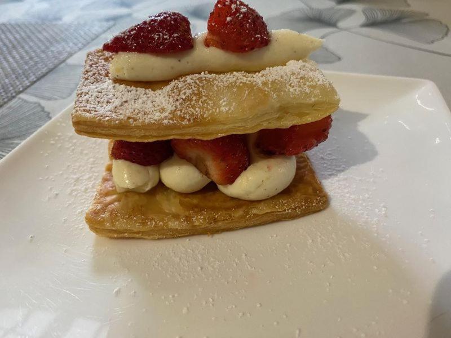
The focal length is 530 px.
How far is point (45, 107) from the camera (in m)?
0.33
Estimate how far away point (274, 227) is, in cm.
23.2
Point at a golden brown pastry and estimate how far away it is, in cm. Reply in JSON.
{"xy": [198, 101], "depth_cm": 20.8}
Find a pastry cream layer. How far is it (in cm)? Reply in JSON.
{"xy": [212, 58], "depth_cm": 21.8}
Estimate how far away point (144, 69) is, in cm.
21.5
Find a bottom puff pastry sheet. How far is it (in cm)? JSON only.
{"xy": [197, 208], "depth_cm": 23.4}
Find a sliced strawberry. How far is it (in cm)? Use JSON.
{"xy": [155, 35], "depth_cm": 21.1}
